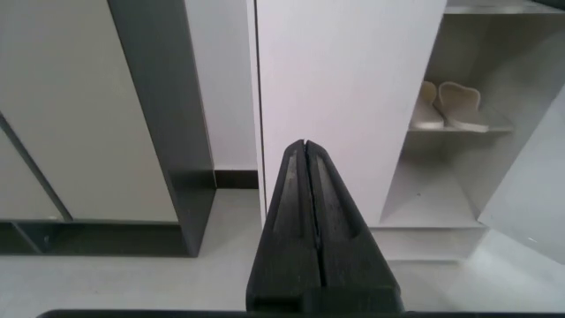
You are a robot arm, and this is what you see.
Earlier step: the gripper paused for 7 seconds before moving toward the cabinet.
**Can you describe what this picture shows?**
A dark gripper points toward white and grey cabinets on a pale floor, with an open compartment on the right holding a pair of light-coloured shoes on a shelf.

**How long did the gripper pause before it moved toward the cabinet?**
7 seconds

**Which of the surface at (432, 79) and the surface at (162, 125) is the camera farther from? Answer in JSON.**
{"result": "surface at (432, 79)"}

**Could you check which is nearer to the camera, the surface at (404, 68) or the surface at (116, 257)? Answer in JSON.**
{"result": "surface at (404, 68)"}

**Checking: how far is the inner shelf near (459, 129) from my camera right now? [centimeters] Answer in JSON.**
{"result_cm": 58.8}

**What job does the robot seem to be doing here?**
It seems to be working at an open shoe cabinet, though the exact task isn't clear.

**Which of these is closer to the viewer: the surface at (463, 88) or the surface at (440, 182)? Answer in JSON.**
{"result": "surface at (463, 88)"}

